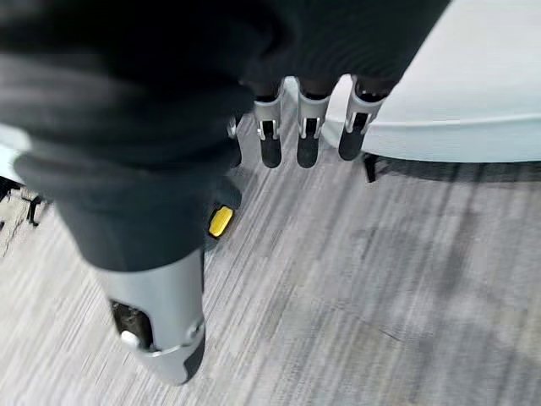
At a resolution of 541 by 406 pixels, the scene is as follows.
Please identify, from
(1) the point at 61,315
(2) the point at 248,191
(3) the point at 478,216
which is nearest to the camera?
(3) the point at 478,216

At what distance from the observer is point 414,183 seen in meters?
0.678

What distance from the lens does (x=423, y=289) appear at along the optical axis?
0.579 meters

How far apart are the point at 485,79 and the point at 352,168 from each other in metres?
0.485

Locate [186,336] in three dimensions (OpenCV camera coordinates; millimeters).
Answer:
(-20, 33, 73)

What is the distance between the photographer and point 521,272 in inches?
19.47

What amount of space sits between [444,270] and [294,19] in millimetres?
671

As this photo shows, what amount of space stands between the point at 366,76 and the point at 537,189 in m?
0.700

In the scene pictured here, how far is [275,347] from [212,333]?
24.8 centimetres

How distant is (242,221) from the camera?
100.6cm

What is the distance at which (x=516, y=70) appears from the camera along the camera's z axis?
30.2 centimetres

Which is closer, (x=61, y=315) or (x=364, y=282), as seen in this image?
(x=364, y=282)

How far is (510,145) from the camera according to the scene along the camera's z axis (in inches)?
14.45

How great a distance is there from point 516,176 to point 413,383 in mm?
479

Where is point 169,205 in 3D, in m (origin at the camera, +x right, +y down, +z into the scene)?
(-0.017, -0.002, 0.051)

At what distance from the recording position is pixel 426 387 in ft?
1.683

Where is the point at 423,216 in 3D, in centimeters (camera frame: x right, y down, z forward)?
(39.3, 0.6, 63.5)

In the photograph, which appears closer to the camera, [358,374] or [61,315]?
[358,374]

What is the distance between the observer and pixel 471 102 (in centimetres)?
34.1

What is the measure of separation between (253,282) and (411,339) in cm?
45.5

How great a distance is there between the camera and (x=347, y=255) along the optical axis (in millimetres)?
710

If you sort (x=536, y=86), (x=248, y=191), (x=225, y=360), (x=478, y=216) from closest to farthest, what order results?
1. (x=536, y=86)
2. (x=478, y=216)
3. (x=225, y=360)
4. (x=248, y=191)

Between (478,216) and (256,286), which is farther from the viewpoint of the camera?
(256,286)
